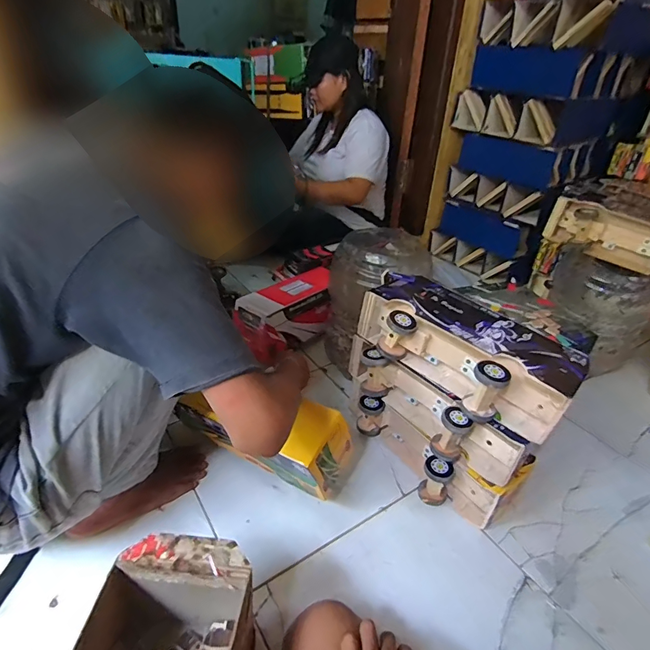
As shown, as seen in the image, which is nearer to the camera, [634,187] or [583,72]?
[583,72]

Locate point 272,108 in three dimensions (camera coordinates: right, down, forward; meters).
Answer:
(-0.224, -0.927, 1.801)

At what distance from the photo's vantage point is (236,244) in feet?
4.669

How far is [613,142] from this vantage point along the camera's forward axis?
1.420 m

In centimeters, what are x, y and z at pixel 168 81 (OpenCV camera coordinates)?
(-43.5, -67.7, 116.8)

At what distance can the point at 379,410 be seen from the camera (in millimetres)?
850

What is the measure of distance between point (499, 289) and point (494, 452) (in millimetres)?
499

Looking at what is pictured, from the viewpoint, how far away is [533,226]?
1.389 m

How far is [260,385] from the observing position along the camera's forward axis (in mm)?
469

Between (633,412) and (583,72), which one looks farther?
(583,72)

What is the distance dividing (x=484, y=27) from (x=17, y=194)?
146.0 centimetres

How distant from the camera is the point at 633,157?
135.2cm

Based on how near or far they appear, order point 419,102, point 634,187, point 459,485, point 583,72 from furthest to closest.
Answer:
point 419,102 → point 634,187 → point 583,72 → point 459,485

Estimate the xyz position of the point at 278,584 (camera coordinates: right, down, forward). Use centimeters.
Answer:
(-7.2, 40.4, 65.4)

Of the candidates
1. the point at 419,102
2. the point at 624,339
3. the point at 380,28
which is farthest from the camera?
the point at 380,28

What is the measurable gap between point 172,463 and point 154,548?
29.8 cm

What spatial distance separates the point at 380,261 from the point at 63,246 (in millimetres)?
594

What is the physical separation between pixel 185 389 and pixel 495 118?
4.465ft

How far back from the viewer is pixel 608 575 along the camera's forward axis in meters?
0.685

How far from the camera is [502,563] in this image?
2.267 feet

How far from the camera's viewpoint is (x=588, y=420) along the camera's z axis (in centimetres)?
95.8

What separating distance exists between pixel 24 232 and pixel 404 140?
145.0 centimetres

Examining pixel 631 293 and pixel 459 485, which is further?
pixel 631 293
